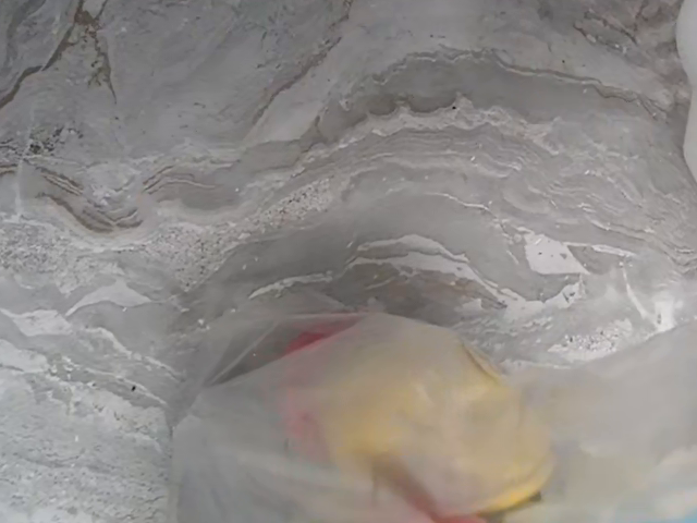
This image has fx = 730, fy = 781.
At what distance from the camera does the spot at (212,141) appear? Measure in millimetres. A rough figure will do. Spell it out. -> four hundred eight millimetres
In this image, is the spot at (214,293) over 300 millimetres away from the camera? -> yes
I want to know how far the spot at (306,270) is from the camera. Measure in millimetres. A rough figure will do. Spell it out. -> three hundred eighty-seven millimetres
